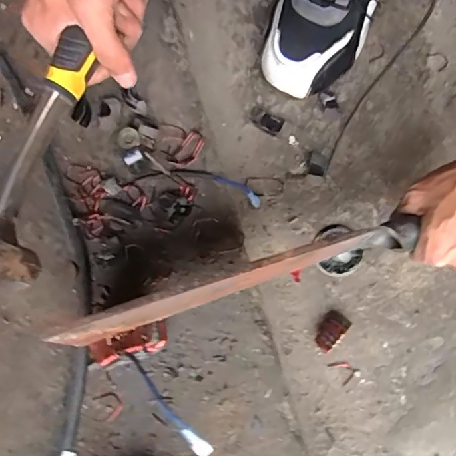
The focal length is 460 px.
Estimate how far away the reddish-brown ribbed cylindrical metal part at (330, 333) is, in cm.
45.8
